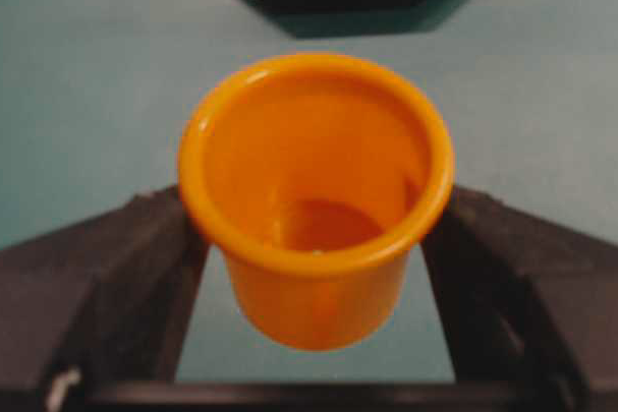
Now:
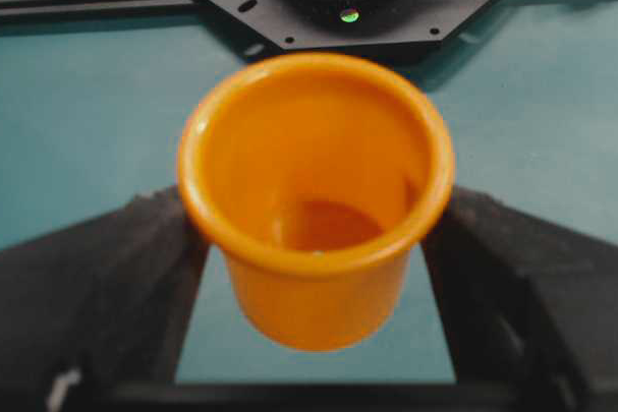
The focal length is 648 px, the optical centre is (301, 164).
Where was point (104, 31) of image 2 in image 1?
out of view
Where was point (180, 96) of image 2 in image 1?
[189, 34]
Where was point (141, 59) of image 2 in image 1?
[150, 1]
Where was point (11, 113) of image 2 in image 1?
[27, 50]
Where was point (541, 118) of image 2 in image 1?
[531, 53]
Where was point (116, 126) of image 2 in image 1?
[128, 62]
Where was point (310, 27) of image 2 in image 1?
out of view
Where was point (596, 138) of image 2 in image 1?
[582, 71]
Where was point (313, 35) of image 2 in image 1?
out of view
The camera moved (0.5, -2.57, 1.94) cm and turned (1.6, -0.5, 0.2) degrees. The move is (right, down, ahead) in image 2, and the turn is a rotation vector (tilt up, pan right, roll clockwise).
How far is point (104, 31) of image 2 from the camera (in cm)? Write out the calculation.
Match in image 1: out of view, so can't triangulate
Estimated depth: about 39.0 cm
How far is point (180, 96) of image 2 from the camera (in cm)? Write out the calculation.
Match in image 1: (189, 34)
Lens distortion: small
Corrected for the turn = (189, 34) rotated by (-1.6, 0.5, -0.2) degrees = (195, 53)
Shift in y = 53 - 96 = -43 px
Pixels from centre = 53 - 164 = -111 px
Depth = (focal length * move down - pixels from centre * move ahead) / shift = (648 * (-2.57) - (-111) * 1.94) / (-43) = (-1665.36 - (-215.34)) / (-43) = -1450.02 / (-43) = 33.7 cm
